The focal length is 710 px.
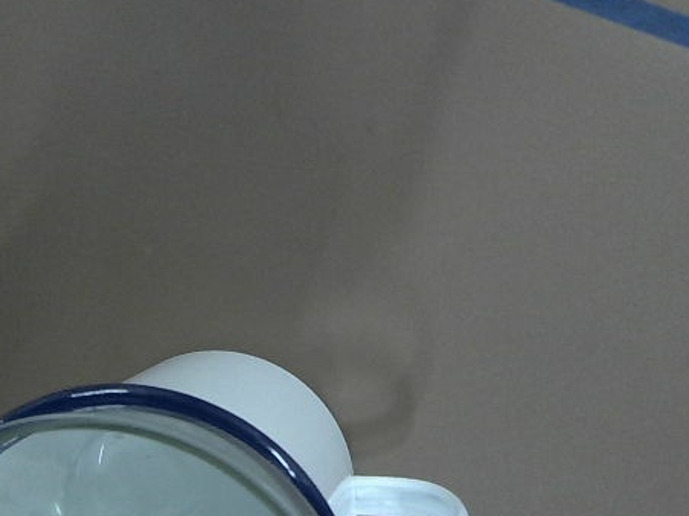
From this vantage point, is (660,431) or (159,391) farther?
(660,431)

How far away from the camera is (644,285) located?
249 millimetres

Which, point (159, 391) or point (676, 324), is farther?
point (676, 324)

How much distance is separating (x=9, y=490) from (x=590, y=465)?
188 mm

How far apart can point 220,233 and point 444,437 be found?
110 mm

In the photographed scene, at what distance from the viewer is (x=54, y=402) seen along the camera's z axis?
167mm

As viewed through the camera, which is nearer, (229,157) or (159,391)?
(159,391)

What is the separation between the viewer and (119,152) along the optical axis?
0.853ft

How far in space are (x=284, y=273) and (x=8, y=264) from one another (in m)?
0.106

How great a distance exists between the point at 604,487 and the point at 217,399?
0.140 metres

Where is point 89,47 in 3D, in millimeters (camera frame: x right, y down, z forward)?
(-94, -78, 260)

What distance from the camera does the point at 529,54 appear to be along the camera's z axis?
0.819 ft

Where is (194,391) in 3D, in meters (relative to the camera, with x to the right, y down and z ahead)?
(-0.047, 0.042, 0.217)

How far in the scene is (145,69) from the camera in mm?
259

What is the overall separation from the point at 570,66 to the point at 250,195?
0.391 ft

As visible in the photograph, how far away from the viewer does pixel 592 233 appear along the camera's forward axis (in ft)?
0.818

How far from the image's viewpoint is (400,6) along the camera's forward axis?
25.2 centimetres

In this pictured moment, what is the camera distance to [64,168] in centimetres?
26.1

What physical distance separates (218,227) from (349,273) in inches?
2.00

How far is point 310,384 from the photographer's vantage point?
257 millimetres

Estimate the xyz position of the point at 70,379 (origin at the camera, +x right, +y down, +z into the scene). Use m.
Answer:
(-0.104, 0.046, 0.263)
